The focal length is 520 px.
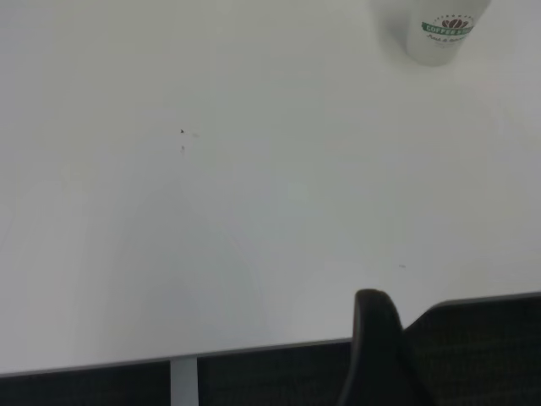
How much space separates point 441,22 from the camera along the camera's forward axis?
1.768 ft

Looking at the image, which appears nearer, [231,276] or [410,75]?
[231,276]

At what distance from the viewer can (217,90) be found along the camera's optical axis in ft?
1.920

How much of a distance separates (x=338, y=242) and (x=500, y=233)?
0.162m

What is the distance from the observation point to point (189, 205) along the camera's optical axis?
522 millimetres

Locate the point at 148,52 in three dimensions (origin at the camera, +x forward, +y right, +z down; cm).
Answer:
(60.6, -14.8, -18.3)

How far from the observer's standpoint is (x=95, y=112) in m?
0.567

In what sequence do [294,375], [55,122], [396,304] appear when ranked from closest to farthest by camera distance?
[396,304] → [55,122] → [294,375]

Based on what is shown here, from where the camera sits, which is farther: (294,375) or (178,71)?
(294,375)

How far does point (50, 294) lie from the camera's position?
47.8 cm

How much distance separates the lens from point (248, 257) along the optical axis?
49.9cm

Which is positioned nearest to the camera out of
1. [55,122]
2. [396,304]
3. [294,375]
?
[396,304]

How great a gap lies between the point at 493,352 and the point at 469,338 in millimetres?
70

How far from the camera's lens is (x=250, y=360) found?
142.8 centimetres

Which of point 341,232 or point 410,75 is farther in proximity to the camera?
point 410,75

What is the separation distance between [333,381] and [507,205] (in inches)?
39.32

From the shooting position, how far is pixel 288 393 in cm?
139.4

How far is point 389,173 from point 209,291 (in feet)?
0.731

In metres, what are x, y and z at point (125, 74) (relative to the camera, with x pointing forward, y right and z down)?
(0.590, -0.171, -0.152)

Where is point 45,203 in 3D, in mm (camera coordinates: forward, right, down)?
(517, -229, -6)

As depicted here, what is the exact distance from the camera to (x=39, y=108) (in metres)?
0.566

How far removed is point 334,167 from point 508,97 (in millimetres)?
222

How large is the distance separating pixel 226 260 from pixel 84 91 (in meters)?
0.256
